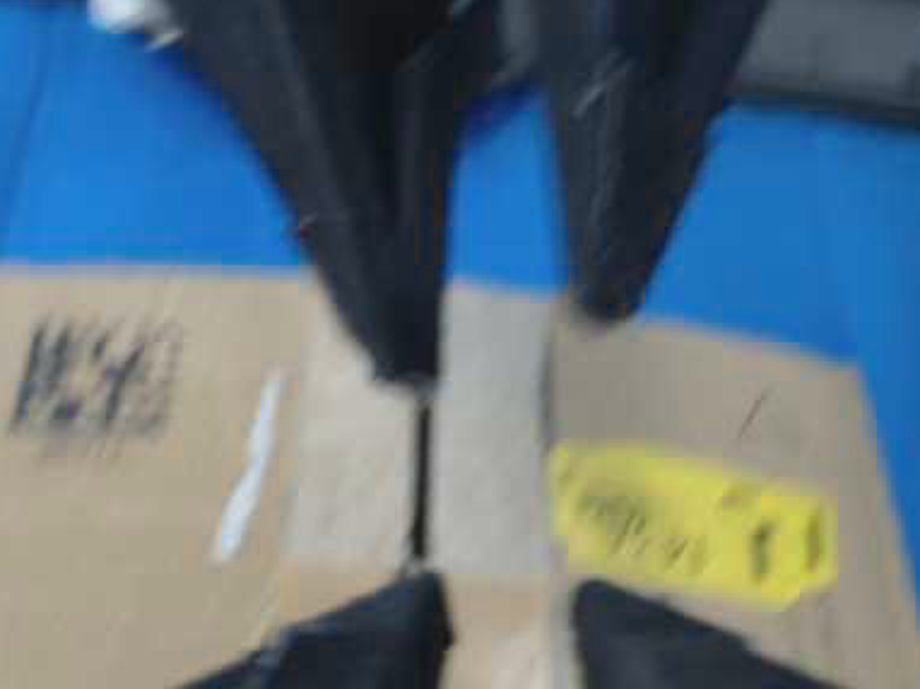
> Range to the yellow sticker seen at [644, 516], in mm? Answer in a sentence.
From the viewpoint of this photo, the yellow sticker seen at [644, 516] is 317 millimeters away.
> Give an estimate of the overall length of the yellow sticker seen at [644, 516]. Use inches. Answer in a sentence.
Tip to tip, the yellow sticker seen at [644, 516] measures about 2.4 inches.
